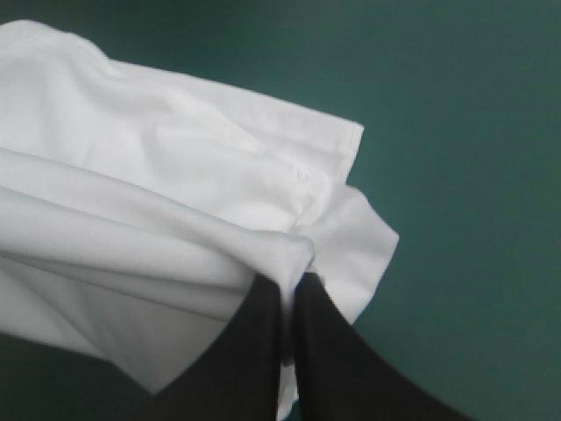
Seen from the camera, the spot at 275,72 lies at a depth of 0.276 m.
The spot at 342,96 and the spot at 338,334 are 0.206 m apart.
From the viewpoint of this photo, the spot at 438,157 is 0.258 m away.
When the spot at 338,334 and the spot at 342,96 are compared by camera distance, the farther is the spot at 342,96.
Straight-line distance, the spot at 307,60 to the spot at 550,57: 0.152 m.
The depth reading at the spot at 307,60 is 0.278 m.
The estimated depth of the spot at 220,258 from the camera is 0.135 m.
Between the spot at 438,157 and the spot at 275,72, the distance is 0.113 m.
